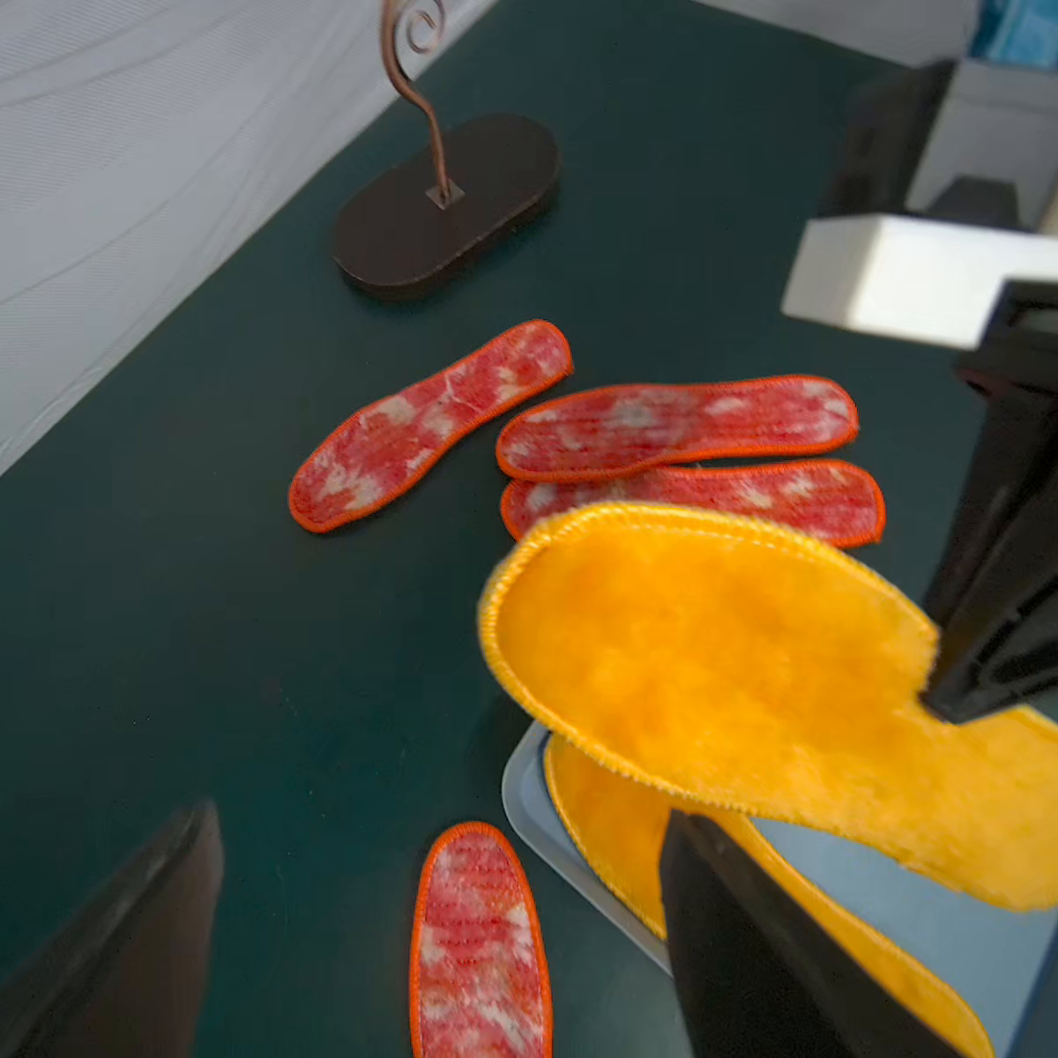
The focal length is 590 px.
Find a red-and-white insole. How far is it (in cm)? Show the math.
Position in the image: (818, 497)
Endpoints: (504, 495), (883, 504)
Size in the image = √((883 - 504)² + (504 - 495)²) = 379 px
Real size ≈ 24.1 cm
Distance from the camera = focal length · real size / size in the image = 590 · 24.1 / 379 = 37.5 cm
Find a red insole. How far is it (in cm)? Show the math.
Position in the image: (395, 438)
Endpoints: (292, 515), (555, 327)
Size in the image = √((555 - 292)² + (515 - 327)²) = 323 px
Real size ≈ 24.1 cm
Distance from the camera = focal length · real size / size in the image = 590 · 24.1 / 323 = 44.0 cm
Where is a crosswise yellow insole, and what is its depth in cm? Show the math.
Position in the image: (725, 659)
Endpoints: (783, 820), (868, 569)
Size in the image = √((868 - 783)² + (820 - 569)²) = 265 px
Real size ≈ 8.4 cm
Distance from the camera = focal length · real size / size in the image = 590 · 8.4 / 265 = 18.7 cm
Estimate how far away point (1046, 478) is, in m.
0.16
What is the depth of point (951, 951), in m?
0.29
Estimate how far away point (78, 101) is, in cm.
41.2
